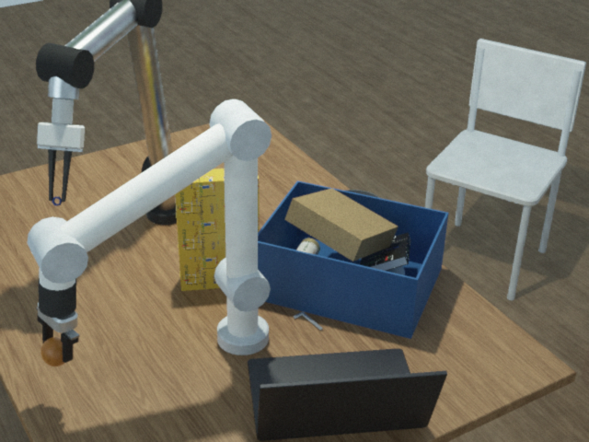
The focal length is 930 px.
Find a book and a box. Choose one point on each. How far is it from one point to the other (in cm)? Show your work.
Book: pixel (390, 254), depth ≈ 222.1 cm
Box: pixel (341, 224), depth ≈ 214.9 cm
Offset in the image plane ≈ 14.1 cm
Depth offset = 222.1 - 214.9 = 7.2 cm
Straight-line distance = √(offset in the image plane² + depth offset²) = √(14.1² + 7.2²) = 15.8 cm
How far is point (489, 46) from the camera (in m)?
3.586
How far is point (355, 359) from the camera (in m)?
2.066
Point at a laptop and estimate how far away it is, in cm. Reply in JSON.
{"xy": [340, 396], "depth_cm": 175.8}
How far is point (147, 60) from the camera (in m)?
2.237
